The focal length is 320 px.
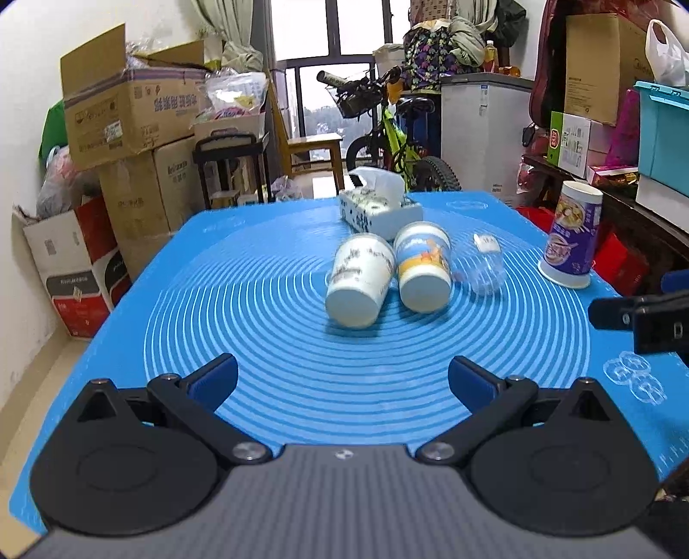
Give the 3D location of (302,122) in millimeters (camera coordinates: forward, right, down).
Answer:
(2851, -419, -1554)

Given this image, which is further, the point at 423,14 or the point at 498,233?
the point at 423,14

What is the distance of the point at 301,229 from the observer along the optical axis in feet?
1.763

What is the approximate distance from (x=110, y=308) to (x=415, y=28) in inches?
89.98

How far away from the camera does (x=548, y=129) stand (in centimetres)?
104.1

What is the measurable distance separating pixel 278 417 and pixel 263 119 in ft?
3.123

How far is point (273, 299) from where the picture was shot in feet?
1.184

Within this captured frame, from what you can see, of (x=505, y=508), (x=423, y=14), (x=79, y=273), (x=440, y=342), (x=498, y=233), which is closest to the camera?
(x=505, y=508)

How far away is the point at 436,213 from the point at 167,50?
3.624 feet

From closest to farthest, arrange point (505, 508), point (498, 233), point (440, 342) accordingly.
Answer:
point (505, 508), point (440, 342), point (498, 233)

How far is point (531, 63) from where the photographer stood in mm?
1382

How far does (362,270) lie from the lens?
11.73 inches

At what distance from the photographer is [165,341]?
0.303 meters

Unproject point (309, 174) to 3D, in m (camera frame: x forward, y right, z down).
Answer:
(2.819, -0.326, -0.976)

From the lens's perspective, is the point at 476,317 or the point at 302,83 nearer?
the point at 476,317

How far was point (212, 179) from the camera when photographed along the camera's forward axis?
1.063 metres

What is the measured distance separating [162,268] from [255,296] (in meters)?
0.203

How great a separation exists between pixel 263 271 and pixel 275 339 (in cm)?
14.3

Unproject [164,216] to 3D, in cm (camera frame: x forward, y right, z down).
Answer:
(79.0, -50.8, -18.3)

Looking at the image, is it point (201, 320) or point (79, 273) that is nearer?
point (201, 320)

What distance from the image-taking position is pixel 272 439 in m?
0.206

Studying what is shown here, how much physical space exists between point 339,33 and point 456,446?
334.3 centimetres

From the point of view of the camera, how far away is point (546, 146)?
106.9 cm
